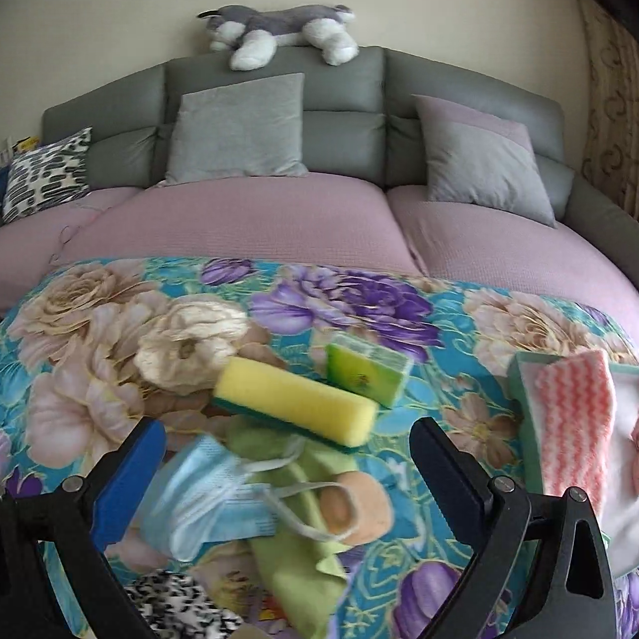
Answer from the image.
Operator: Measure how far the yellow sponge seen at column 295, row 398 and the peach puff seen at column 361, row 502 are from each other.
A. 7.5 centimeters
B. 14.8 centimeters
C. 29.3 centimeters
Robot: A
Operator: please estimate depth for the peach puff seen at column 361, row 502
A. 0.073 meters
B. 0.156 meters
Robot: B
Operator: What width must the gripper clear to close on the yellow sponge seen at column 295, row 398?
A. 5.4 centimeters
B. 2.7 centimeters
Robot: B
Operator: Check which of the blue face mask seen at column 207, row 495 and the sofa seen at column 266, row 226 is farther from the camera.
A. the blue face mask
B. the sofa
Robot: B
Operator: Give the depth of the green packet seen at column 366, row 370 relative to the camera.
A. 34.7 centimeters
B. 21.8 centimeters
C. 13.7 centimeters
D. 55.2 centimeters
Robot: B
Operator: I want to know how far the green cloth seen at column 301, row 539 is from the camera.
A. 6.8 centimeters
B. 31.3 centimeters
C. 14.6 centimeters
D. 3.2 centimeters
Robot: C
